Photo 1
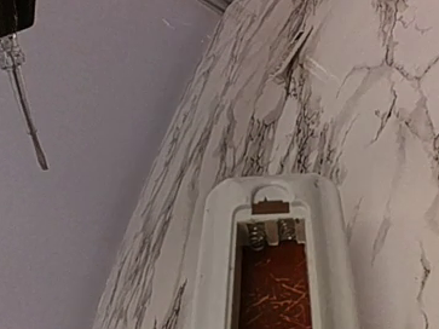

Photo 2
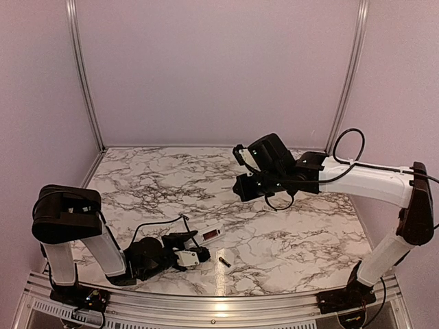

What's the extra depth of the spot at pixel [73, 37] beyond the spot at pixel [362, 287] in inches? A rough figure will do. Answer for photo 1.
22 inches

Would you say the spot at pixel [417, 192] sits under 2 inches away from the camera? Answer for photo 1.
no

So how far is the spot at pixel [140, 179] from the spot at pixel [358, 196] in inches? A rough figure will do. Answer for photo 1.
22 inches

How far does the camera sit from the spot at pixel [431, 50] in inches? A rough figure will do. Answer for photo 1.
7 inches

